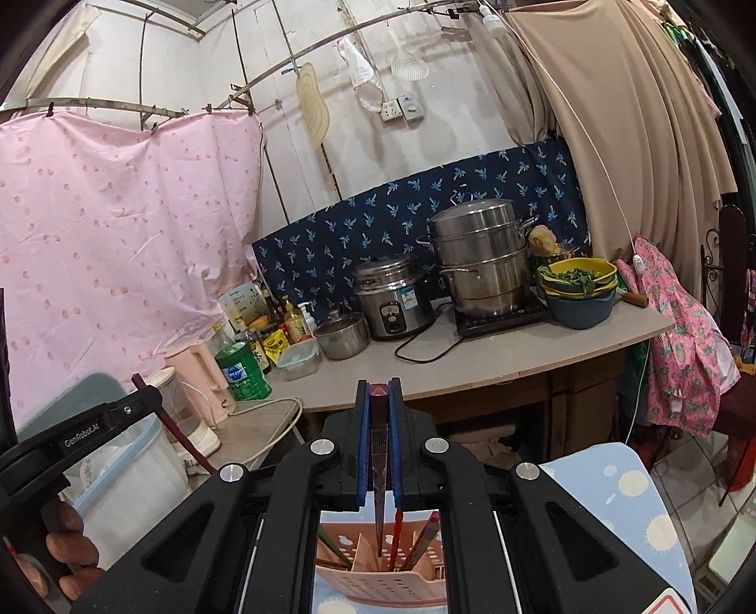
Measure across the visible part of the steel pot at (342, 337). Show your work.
True size ≈ 17.5 cm
Edge pixels: (318, 342), (366, 326)
Size in the image = √((366 − 318)² + (342 − 326)²) = 51 px
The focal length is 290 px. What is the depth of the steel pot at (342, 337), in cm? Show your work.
Depth = focal length × true size / size in the image = 290 × 17.5 / 51 = 99.5 cm
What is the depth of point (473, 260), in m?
0.76
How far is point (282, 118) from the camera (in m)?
1.11
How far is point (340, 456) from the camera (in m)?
0.07
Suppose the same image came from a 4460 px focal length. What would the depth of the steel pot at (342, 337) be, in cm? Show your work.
Depth = focal length × true size / size in the image = 4460 × 17.5 / 51 = 1530.4 cm
